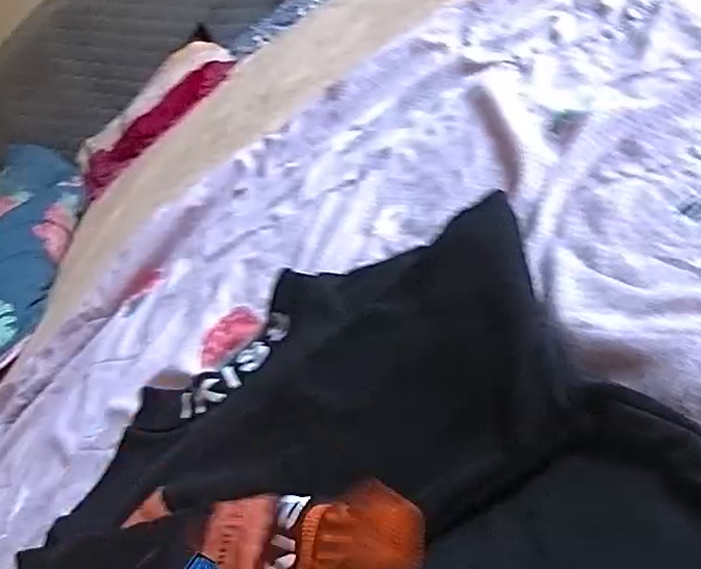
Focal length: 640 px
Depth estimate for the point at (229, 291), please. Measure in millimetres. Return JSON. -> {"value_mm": 516}
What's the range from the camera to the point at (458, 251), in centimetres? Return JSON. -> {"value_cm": 32.0}
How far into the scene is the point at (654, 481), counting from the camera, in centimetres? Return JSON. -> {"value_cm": 17.6}
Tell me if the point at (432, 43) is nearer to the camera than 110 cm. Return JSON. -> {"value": true}
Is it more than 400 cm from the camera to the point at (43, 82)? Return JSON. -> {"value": false}
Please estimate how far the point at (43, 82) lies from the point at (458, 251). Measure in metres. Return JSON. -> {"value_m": 1.988}
